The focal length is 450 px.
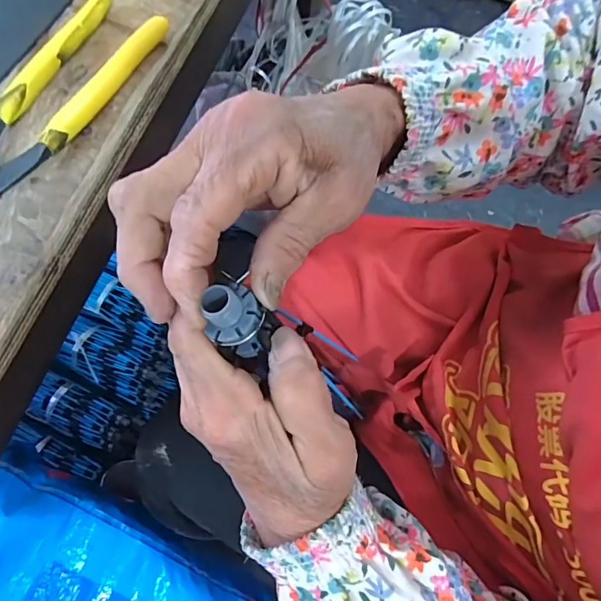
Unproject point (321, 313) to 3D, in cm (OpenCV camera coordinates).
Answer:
(1.7, 1.2, 37.0)

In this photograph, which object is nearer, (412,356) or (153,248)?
(153,248)

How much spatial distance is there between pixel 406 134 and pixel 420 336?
0.201 m

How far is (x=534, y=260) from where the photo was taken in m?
0.372

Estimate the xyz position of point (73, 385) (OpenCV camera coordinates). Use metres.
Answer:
(-0.425, 0.163, 0.814)

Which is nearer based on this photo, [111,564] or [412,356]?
[412,356]

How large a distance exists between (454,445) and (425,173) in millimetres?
194

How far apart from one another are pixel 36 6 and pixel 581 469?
0.421 meters

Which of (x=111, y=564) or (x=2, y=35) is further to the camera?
(x=111, y=564)

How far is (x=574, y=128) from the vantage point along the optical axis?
0.948 ft

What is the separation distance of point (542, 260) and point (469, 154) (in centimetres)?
15.6

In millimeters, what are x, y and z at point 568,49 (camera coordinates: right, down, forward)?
(156, -145, 276)

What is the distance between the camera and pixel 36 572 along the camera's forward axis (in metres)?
0.509

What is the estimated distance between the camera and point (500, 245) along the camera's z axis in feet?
1.319

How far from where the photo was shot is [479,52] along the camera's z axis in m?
0.242

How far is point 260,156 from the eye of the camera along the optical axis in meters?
0.160

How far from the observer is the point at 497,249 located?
40.0cm

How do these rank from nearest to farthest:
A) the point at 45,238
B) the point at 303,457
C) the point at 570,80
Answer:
1. the point at 303,457
2. the point at 45,238
3. the point at 570,80

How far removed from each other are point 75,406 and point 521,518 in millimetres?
761

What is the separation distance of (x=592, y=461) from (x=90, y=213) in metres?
0.306

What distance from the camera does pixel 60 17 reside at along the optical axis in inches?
11.46

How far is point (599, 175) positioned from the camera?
12.39 inches

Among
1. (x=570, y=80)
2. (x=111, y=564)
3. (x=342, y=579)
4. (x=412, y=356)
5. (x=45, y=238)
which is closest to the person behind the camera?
(x=342, y=579)
